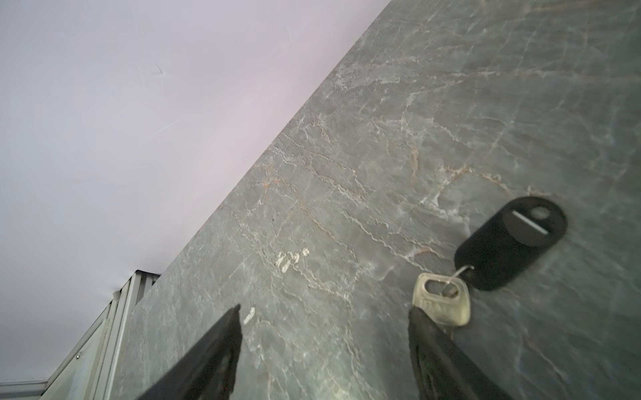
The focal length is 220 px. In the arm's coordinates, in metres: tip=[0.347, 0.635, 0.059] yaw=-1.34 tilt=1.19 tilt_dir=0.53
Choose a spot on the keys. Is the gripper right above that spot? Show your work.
Keys: pixel (446, 304)
Going straight down, the gripper lands at: (368, 329)
Error right in the image ≈ 0.042 m
Error up in the image ≈ 0.007 m
Image right, in the arm's axes = (cos(yaw), sin(yaw)) = (cos(-1.34), sin(-1.34)) = (0.229, -0.973)
Image up, in the arm's axes = (-sin(yaw), cos(yaw)) = (0.973, 0.229)
Move = error right × image right + error up × image up = 0.042 × (0.229, -0.973) + 0.007 × (0.973, 0.229) = (0.016, -0.039) m
New position = tip + move = (0.347, 0.635) + (0.016, -0.039) = (0.363, 0.596) m
Distance to move = √(0.016² + (-0.039)²) = 0.042 m
Lined up (within 0.02 m)? 0.042 ≥ 0.02, so no
